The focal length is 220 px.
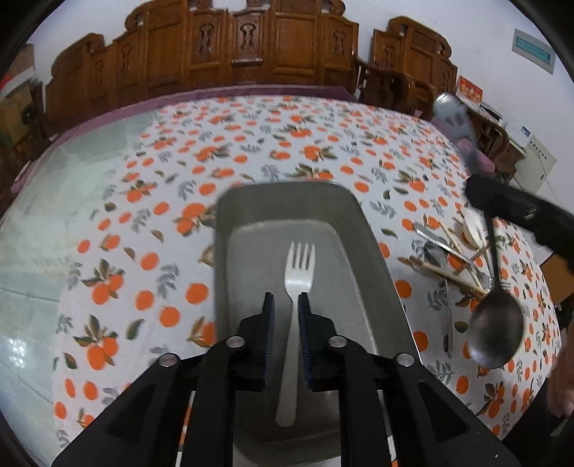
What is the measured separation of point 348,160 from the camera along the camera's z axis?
321mm

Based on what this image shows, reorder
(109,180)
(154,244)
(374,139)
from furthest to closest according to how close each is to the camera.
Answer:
(374,139) → (109,180) → (154,244)

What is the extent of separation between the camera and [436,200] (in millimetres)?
292

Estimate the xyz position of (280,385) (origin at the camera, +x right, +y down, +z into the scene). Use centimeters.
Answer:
(-0.4, 10.5, 14.1)

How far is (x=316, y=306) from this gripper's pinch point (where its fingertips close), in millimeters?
60

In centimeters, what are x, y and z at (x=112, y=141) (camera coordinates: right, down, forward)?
(-39.8, -23.5, 34.6)

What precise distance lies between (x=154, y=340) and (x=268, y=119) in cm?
41.5

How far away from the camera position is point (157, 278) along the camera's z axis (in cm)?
18.4

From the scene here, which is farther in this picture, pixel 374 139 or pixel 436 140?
pixel 436 140

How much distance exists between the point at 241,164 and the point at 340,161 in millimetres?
150

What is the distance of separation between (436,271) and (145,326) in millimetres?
303

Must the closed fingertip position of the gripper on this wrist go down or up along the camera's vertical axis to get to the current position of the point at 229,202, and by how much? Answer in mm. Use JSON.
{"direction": "up", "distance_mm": 72}

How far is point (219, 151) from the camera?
31.0 cm

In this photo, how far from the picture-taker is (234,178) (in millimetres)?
272

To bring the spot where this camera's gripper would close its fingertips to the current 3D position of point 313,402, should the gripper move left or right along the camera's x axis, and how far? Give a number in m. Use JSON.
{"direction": "right", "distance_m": 0.020}

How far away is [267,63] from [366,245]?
1.163 meters

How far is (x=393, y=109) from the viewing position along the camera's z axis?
0.661 metres

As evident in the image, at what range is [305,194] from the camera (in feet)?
0.674

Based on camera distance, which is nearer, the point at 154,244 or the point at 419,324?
the point at 419,324

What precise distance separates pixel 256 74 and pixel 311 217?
1088 mm

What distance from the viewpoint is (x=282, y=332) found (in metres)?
0.167

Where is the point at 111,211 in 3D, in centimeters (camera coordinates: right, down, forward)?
(-23.6, -4.5, 22.7)

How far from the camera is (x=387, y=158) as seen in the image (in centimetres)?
34.4

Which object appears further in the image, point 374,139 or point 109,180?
point 374,139

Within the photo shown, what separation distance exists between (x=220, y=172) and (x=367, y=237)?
0.683 feet

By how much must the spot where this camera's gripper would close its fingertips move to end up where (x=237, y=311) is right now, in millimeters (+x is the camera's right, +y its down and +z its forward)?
(-40, 20, 43)

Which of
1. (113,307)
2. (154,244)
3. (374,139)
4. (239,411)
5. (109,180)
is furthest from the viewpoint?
(374,139)
